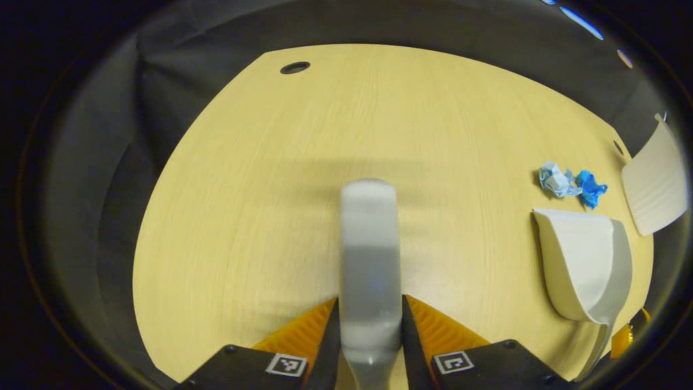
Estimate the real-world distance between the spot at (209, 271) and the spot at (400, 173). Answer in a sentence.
The actual distance between the spot at (209, 271) and the spot at (400, 173) is close to 24.5 centimeters.
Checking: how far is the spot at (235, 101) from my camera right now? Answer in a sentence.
The distance from the camera to the spot at (235, 101) is 31.8 centimeters.
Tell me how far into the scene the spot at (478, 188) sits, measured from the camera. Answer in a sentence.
Relative to the camera, the spot at (478, 188) sits at a depth of 20.7 centimeters.
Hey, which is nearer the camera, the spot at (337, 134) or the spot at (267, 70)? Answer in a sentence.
For the spot at (337, 134) versus the spot at (267, 70), closer to the camera is the spot at (337, 134).
